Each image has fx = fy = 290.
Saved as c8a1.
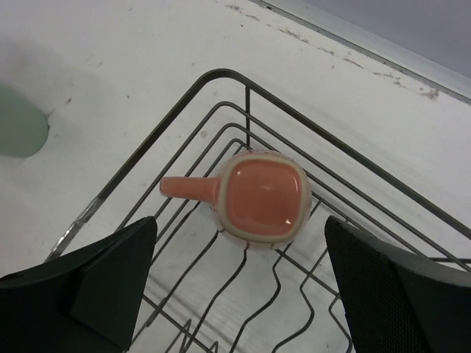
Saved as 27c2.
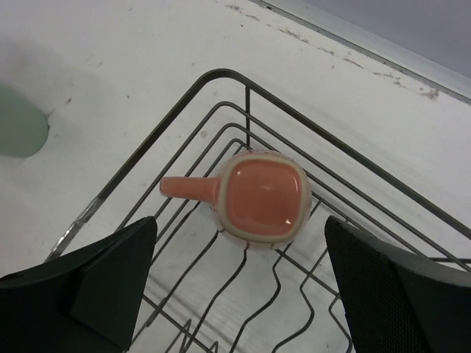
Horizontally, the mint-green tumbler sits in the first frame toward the left.
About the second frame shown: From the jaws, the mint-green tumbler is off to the left as seen in the photo.
